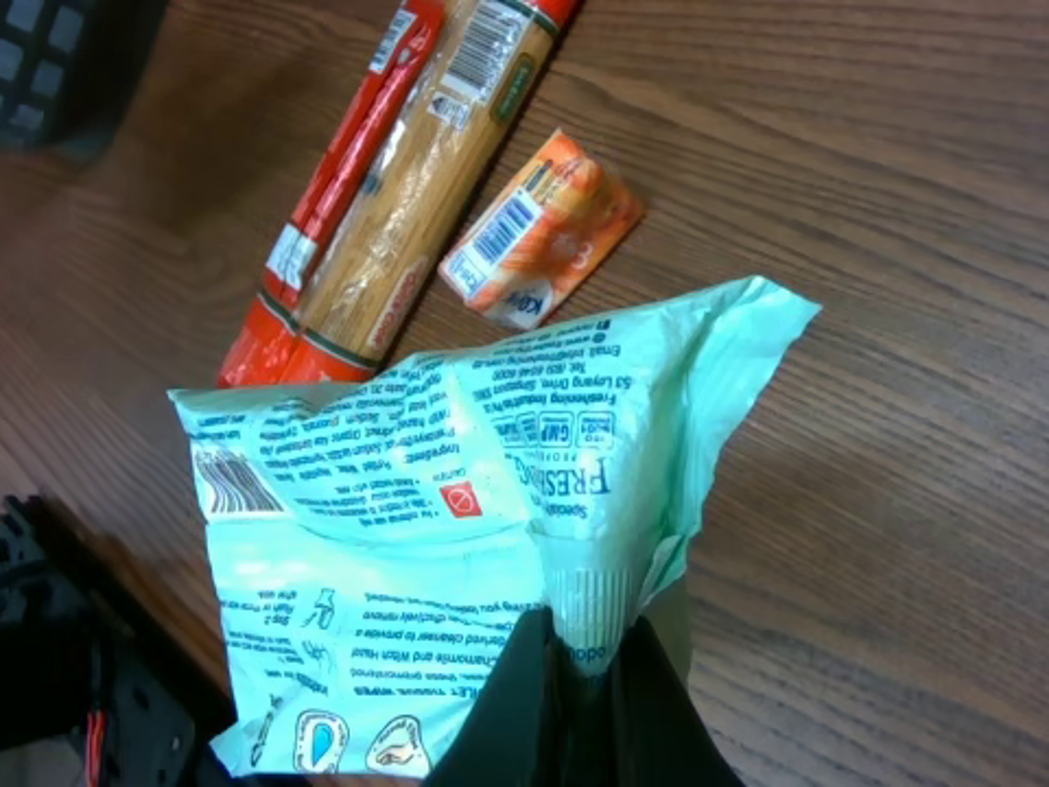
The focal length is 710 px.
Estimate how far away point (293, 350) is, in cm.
34.1
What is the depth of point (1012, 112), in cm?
24.4
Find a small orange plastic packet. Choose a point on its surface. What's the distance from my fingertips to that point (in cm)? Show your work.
Where the fingertips would meet: pixel (595, 651), depth ≈ 9.5 cm
Small orange plastic packet: pixel (562, 215), depth ≈ 26.9 cm
Ahead = object depth - fingertip depth = 26.9 - 9.5 = 17.4 cm
Right of the fingertips ≈ -1.3 cm
Down from the fingertips ≈ -10.1 cm
Total distance = √(ahead² + right² + down²) = √(17.4² + (-1.3)² + (-10.1)²) = 20.2 cm
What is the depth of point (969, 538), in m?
0.23
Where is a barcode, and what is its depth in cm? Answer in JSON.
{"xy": [479, 55], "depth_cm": 31.9}
